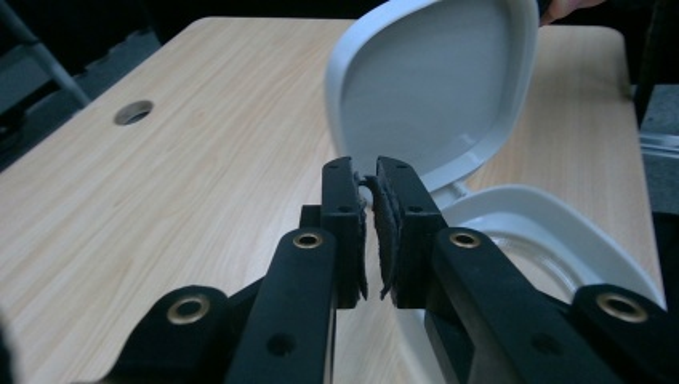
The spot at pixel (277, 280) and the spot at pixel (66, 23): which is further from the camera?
spot at pixel (66, 23)

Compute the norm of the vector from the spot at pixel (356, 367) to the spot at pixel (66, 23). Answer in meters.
2.047

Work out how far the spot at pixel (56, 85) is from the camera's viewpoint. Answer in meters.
1.410

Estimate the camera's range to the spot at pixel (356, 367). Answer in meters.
0.206

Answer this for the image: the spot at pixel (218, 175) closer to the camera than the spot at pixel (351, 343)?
No

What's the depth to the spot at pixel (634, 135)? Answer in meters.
0.287

